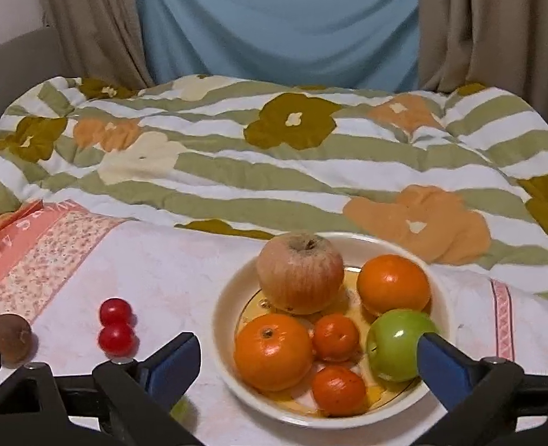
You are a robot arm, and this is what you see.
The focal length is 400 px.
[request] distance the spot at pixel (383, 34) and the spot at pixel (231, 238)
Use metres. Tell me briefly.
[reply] roughly 1.207 meters
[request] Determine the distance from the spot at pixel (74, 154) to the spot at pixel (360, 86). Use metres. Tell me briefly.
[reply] I get 1.040 meters.
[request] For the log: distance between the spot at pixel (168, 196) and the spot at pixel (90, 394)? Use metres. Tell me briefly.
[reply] 0.832 meters or so.
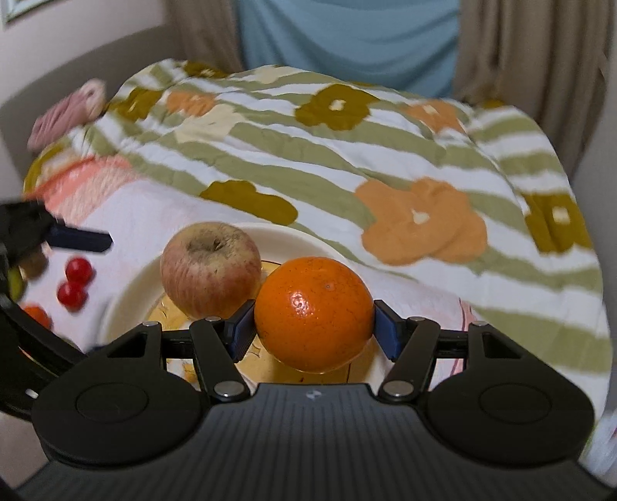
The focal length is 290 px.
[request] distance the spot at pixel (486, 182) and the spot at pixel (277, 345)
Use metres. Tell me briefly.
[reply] roughly 0.602 meters
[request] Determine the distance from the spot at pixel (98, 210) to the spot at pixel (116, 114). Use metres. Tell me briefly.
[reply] I get 0.820 meters.
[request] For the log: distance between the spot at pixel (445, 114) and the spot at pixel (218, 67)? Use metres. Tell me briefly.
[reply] 1.210 meters or so.
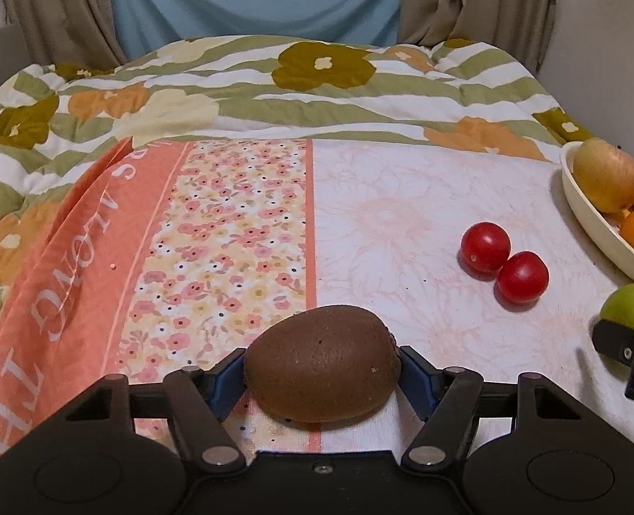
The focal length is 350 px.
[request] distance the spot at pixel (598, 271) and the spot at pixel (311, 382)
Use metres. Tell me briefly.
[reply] roughly 0.235 meters
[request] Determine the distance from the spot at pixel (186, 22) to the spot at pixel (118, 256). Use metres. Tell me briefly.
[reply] I get 1.351 meters.
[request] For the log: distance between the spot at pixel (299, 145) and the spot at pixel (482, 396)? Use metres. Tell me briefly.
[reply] 0.249 meters or so.
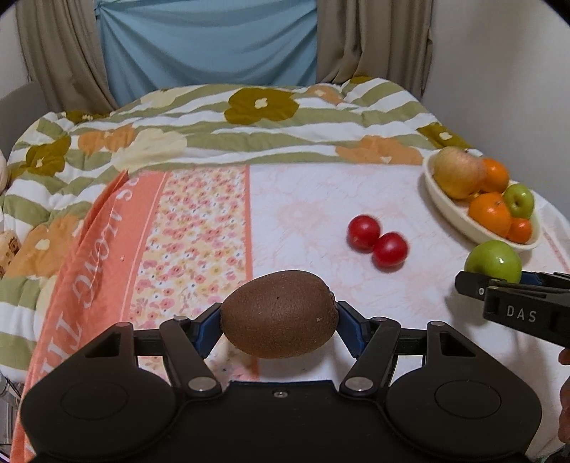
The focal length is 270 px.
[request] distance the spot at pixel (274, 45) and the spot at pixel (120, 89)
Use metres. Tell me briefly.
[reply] roughly 0.874 meters
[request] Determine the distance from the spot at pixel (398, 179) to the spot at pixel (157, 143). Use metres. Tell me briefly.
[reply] I get 0.699 meters.
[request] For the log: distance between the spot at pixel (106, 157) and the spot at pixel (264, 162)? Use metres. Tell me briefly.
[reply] 0.522 meters or so.
